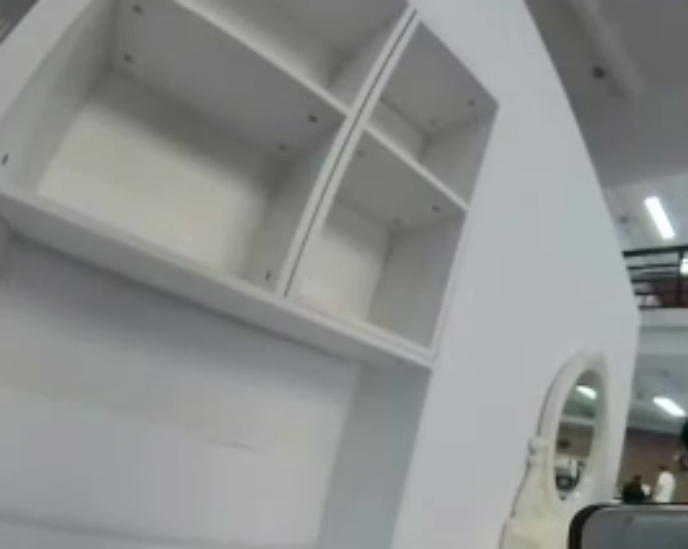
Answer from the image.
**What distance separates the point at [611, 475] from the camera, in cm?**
144.2

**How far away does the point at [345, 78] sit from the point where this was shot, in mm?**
809

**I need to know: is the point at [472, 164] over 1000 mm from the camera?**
no

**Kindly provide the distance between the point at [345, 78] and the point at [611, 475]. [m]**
1.982

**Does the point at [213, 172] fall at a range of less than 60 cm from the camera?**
no

